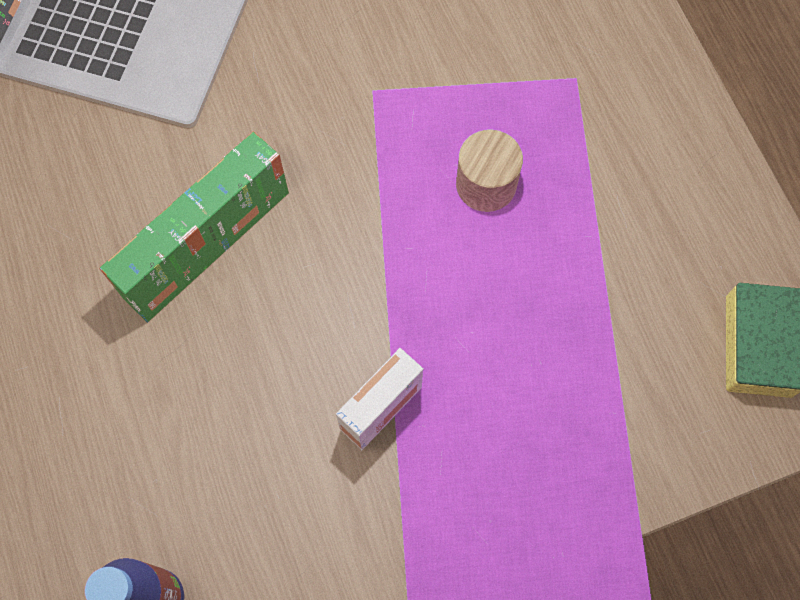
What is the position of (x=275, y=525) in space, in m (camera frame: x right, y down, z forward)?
(-0.107, 0.195, 0.879)

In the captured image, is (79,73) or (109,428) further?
(79,73)

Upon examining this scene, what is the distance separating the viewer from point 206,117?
39.61 inches

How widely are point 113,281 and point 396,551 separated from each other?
333mm

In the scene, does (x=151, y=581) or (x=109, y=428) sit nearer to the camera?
(x=151, y=581)

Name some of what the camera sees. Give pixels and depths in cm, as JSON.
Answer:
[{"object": "box", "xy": [380, 399], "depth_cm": 84.4}]

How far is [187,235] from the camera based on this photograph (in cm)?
87.7

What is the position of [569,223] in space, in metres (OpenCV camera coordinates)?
(0.161, -0.073, 0.968)

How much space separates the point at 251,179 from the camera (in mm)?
894

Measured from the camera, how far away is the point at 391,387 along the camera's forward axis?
2.781 ft

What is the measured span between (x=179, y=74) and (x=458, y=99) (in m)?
0.277

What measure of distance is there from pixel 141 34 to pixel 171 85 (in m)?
0.068

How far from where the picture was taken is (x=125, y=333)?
3.065 feet

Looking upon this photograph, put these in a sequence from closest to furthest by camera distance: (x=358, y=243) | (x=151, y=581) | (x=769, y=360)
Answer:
(x=151, y=581) < (x=769, y=360) < (x=358, y=243)

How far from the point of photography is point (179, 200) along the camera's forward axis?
0.887 m

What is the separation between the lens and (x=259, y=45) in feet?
3.388

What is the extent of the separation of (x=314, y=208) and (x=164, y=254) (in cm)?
16.6

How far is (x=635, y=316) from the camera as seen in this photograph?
94.0cm
